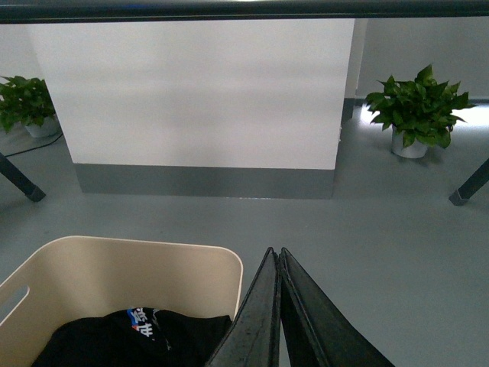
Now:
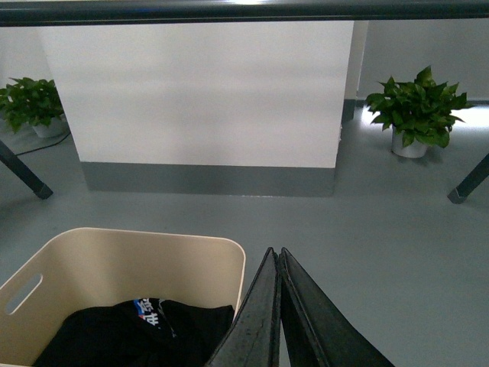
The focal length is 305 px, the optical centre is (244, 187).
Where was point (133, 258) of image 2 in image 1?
[126, 267]
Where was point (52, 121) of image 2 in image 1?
[45, 121]
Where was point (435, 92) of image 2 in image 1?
[436, 92]
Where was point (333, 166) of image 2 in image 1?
[333, 167]
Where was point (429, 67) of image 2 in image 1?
[429, 66]
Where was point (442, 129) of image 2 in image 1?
[443, 129]
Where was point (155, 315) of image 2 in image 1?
[149, 325]
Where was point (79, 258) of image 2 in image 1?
[69, 267]
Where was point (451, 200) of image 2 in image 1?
[452, 202]
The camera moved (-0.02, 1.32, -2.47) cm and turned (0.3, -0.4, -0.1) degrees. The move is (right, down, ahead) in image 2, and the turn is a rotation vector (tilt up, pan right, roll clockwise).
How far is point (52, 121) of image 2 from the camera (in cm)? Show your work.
In image 1: (45, 121)
Lens distortion: small
With the camera's turn undone = (45, 121) rotated by (-0.3, 0.4, 0.1) degrees = (48, 123)
Shift in x = 48 − 52 = -4 px, too small to triangulate
Estimated depth ≈ 148.4 cm
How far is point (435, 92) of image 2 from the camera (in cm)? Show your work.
In image 1: (436, 92)
Lens distortion: small
With the camera's turn undone = (436, 92) rotated by (-0.3, 0.4, 0.1) degrees = (439, 94)
Shift in x = 439 − 435 = 4 px, too small to triangulate
Estimated depth ≈ 125.3 cm
